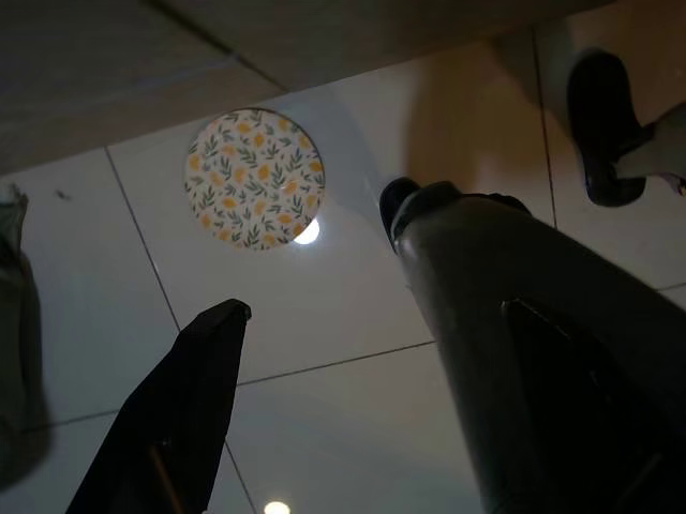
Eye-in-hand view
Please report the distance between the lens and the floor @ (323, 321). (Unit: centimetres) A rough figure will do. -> roughly 67cm
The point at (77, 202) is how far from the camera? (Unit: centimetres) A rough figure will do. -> roughly 62cm
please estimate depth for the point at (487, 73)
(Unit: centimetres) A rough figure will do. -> roughly 57cm
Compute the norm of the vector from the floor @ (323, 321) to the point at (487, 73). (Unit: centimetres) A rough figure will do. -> roughly 42cm
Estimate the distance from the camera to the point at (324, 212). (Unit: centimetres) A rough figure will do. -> roughly 63cm
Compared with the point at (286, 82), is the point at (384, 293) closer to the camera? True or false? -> false
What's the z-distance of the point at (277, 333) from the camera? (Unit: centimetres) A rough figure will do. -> roughly 68cm
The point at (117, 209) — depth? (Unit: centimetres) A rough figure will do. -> roughly 62cm
